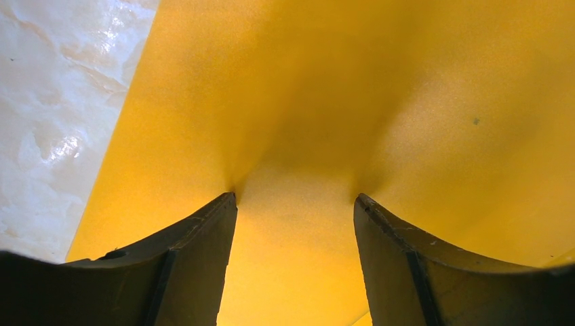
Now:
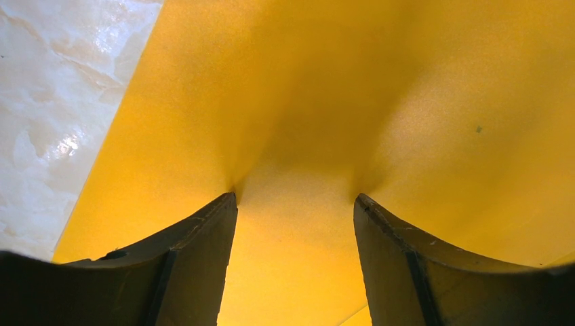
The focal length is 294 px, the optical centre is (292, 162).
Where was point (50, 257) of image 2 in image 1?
[55, 258]
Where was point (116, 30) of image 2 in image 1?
[125, 36]
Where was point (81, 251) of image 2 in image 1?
[86, 252]
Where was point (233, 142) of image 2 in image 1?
[237, 147]
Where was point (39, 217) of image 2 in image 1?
[41, 219]
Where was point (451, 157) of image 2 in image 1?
[451, 164]
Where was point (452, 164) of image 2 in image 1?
[452, 171]
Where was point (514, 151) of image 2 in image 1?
[512, 159]
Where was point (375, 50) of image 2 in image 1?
[378, 59]
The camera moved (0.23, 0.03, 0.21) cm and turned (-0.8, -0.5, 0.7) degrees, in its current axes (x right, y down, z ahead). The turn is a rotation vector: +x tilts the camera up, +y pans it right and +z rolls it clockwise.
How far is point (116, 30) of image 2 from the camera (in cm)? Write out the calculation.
In image 1: (125, 36)
Lens distortion: small
Corrected for the turn = (125, 36) rotated by (0.8, 0.5, -0.7) degrees = (126, 34)
Parallax in x = 126 - 116 = 10 px
Pixels from centre = 126 - 292 = -166 px
Depth = (focal length * move right - pixels from centre * move ahead) / parallax = (294 * 0.23 - (-166) * 0.21) / 10 = (67.62 - (-34.86)) / 10 = 102.48 / 10 = 10.2 cm
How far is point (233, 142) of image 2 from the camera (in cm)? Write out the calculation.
In image 1: (237, 147)
Lens distortion: small
Corrected for the turn = (237, 147) rotated by (0.8, 0.5, -0.7) degrees = (239, 144)
Parallax in x = 239 - 233 = 6 px, too small to triangulate
Depth by eye ≈ 13.2 cm
